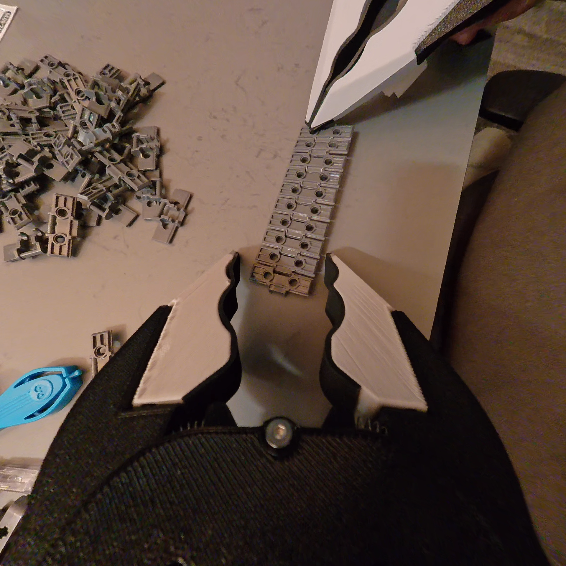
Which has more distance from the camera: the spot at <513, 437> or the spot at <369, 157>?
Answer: the spot at <369, 157>
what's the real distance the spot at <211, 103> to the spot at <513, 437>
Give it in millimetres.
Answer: about 279 millimetres
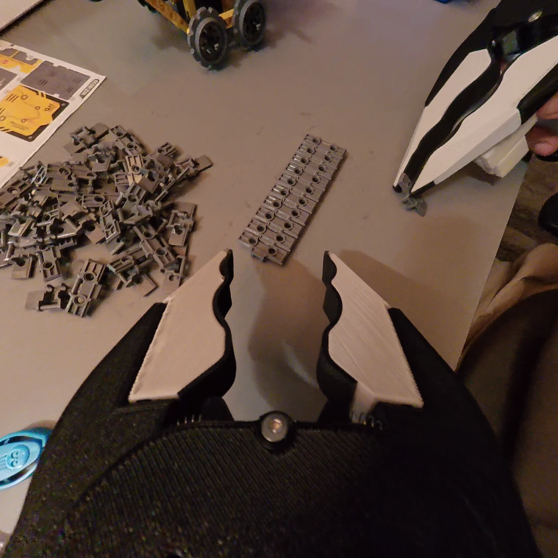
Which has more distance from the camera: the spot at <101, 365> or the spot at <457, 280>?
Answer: the spot at <457, 280>
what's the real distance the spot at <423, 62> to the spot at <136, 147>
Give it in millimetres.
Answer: about 302 millimetres
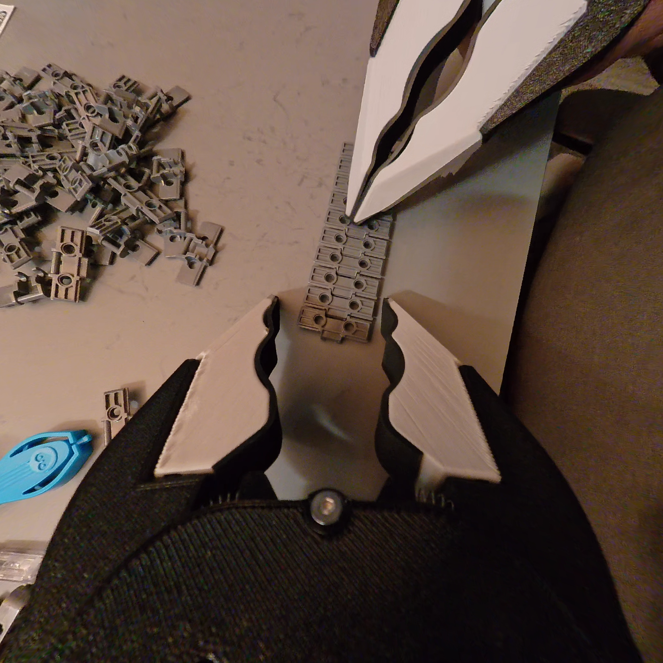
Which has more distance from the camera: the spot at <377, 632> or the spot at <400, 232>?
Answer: the spot at <400, 232>
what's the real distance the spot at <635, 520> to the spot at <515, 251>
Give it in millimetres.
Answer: about 135 millimetres
